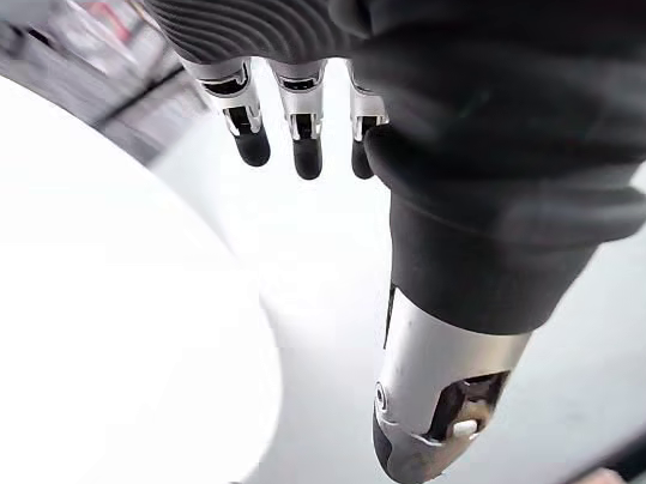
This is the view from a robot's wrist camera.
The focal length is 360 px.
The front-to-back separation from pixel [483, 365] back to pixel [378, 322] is 0.623 meters.
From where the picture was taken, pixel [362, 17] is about 0.064 meters away.
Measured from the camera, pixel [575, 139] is 0.053 meters away.
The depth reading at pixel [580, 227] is 0.060 meters.
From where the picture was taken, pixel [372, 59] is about 0.065 meters away.
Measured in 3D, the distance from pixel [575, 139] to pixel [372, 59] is 0.036 meters.
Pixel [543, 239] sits 0.060 meters from the camera.
